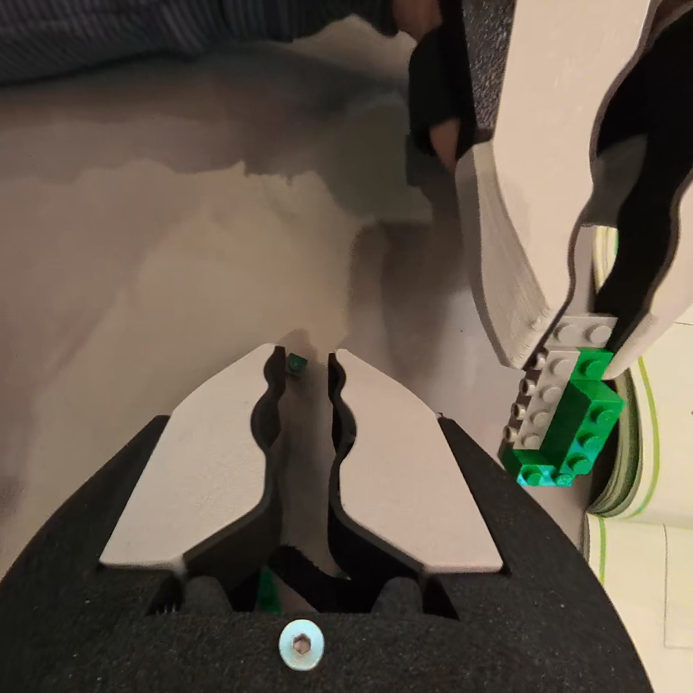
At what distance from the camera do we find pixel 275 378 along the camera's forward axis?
0.399ft

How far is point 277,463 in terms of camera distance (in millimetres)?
152

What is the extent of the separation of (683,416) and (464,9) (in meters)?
0.156

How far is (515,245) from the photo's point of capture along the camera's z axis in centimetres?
9.5

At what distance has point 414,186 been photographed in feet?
0.597

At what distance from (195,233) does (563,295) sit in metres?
0.138

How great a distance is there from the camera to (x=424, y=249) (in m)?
0.178

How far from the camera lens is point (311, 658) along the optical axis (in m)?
0.046

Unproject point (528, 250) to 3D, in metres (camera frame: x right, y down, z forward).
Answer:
(0.040, -0.021, 0.095)

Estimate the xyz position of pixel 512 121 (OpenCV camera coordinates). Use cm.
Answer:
(3.4, -4.7, 9.1)

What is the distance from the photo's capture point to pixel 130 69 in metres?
0.170

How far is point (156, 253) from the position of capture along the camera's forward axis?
0.158m

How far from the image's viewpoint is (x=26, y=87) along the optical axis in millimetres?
161

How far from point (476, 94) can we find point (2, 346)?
182 millimetres

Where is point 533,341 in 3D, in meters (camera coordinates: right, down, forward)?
(0.046, 0.000, 0.102)

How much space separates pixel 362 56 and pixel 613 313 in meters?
0.160
